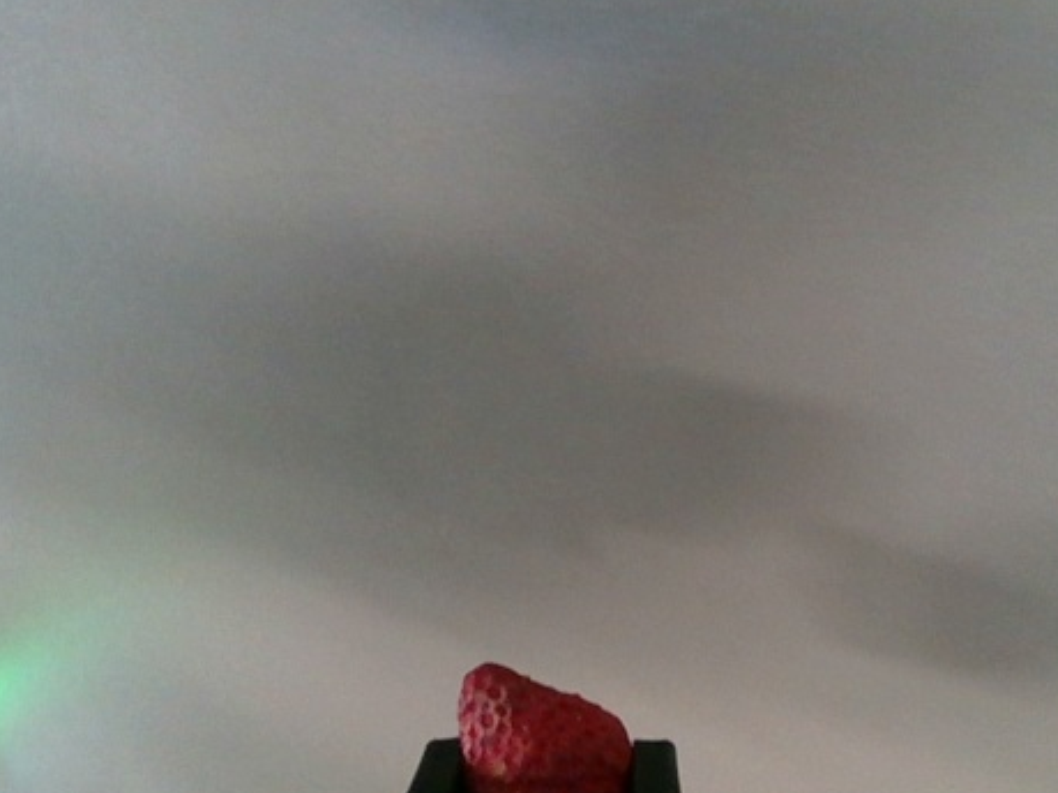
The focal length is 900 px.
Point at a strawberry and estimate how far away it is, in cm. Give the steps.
Position in the image: (549, 757)
Edges: (469, 780), (628, 780)
Size in the image = 628 - 469 = 159 px
Actual size: about 2.6 cm
Depth = focal length * actual size / size in the image = 900 * 2.6 / 159 = 14.7 cm
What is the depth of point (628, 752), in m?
0.15
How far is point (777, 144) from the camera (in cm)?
16.2
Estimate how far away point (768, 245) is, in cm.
17.3
